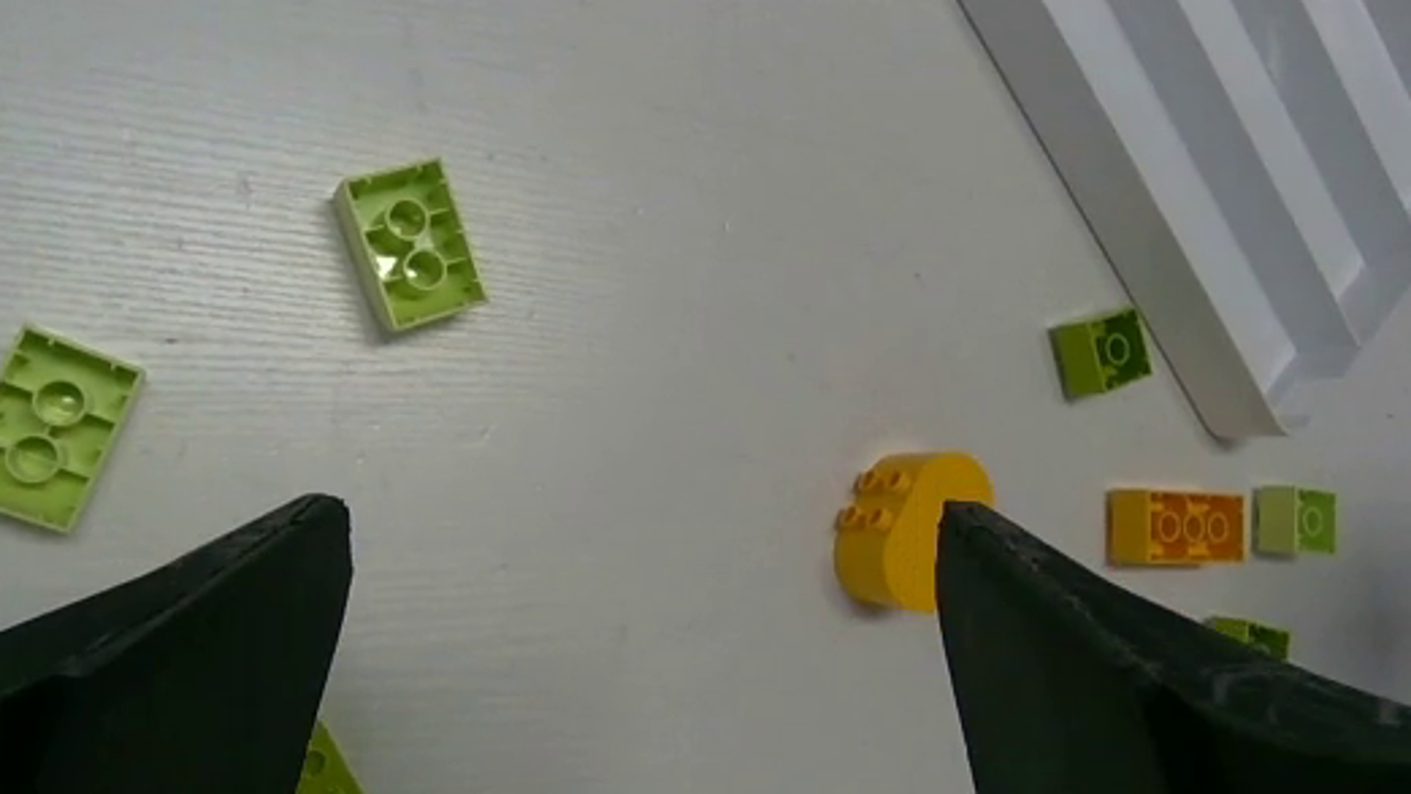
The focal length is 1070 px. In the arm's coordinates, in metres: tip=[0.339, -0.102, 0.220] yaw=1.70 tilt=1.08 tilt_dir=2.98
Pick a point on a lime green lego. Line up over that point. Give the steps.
Lime green lego: at (36, 448)
Going straight down, the gripper lands at: (347, 527)
Gap right in the image ≈ -0.085 m
Gap up in the image ≈ 0.020 m
Image right, in the arm's axes = (cos(yaw), sin(yaw)) = (cos(1.70), sin(1.70)) = (-0.129, 0.992)
Image up, in the arm's axes = (-sin(yaw), cos(yaw)) = (-0.992, -0.129)
Move = gap right × image right + gap up × image up = -0.085 × (-0.129, 0.992) + 0.020 × (-0.992, -0.129) = (-0.009, -0.087) m
New position = tip + move = (0.339, -0.102) + (-0.009, -0.087) = (0.330, -0.189) m
Distance to move = √((-0.009)² + (-0.087)²) = 0.087 m
Lined up before the move (within 0.02 m)? 0.087 ≥ 0.02, so no
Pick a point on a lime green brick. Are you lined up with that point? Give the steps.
Lime green brick: at (1103, 353)
Going straight down, the gripper lands at: (347, 527)
Gap right in the image ≈ 0.304 m
Gap up in the image ≈ 0.074 m
Image right, in the arm's axes = (cos(yaw), sin(yaw)) = (cos(1.70), sin(1.70)) = (-0.129, 0.992)
Image up, in the arm's axes = (-sin(yaw), cos(yaw)) = (-0.992, -0.129)
Move = gap right × image right + gap up × image up = 0.304 × (-0.129, 0.992) + 0.074 × (-0.992, -0.129) = (-0.113, 0.292) m
New position = tip + move = (0.339, -0.102) + (-0.113, 0.292) = (0.226, 0.190) m
Distance to move = √((-0.113)² + 0.292²) = 0.313 m
Lined up (within 0.02 m)? 0.313 ≥ 0.02, so no
